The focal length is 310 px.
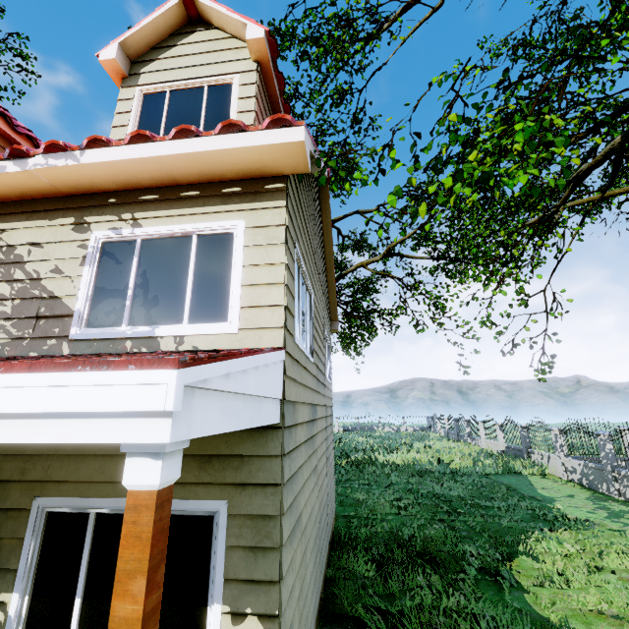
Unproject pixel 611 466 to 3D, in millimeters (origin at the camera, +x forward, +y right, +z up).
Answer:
(12383, 11706, -5979)

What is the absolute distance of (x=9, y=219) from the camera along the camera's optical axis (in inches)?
167

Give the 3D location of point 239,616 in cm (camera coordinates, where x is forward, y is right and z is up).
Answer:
(267, -64, -257)

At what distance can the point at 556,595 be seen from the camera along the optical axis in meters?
5.75

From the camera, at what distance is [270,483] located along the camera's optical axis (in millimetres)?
2926

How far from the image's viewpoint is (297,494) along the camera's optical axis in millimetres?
3635

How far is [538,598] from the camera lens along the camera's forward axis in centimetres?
567

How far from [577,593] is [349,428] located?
39.1 meters

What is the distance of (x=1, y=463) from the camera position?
10.8 feet

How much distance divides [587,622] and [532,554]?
2.24m

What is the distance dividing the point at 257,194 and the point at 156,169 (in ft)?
4.07

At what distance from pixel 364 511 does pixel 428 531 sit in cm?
262

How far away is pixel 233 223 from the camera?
3795 mm

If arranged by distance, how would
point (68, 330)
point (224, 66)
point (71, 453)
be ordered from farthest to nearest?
point (224, 66)
point (68, 330)
point (71, 453)

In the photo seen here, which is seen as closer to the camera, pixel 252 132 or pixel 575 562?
pixel 252 132

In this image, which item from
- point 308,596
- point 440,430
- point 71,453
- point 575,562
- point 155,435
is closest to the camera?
point 155,435

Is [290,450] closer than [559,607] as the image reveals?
Yes

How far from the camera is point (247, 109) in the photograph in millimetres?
4281

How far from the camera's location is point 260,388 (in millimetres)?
2402

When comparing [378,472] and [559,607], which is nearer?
[559,607]

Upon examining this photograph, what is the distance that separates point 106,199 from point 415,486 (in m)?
14.9

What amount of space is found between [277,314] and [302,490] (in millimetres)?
2308

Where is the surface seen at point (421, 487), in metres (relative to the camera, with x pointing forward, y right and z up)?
(13.58, 4.60, -7.49)
